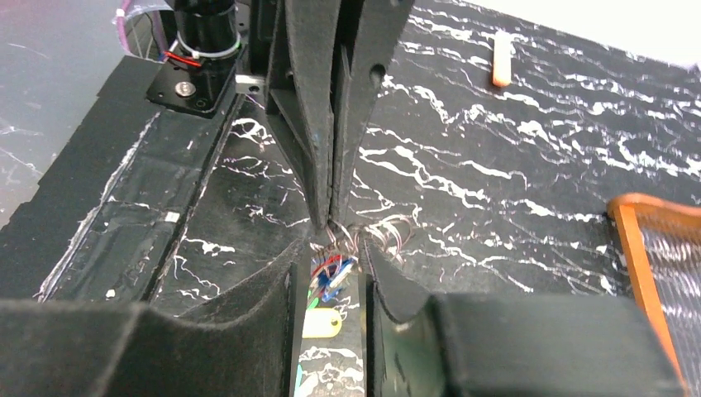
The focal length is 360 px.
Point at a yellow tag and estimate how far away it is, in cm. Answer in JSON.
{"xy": [322, 318], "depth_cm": 29.2}
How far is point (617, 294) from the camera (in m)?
0.36
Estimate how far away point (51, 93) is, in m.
0.34
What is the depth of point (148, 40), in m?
0.41
